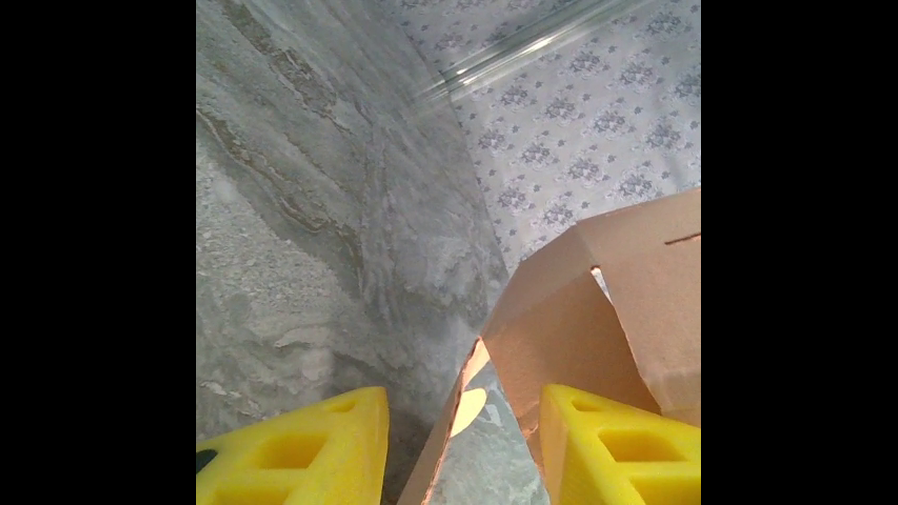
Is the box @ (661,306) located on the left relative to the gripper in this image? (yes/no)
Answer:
no
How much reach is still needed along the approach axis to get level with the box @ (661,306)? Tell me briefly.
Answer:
Still 9 millimetres.
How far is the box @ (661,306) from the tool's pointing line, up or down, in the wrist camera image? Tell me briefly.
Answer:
A correction of 22 millimetres up.
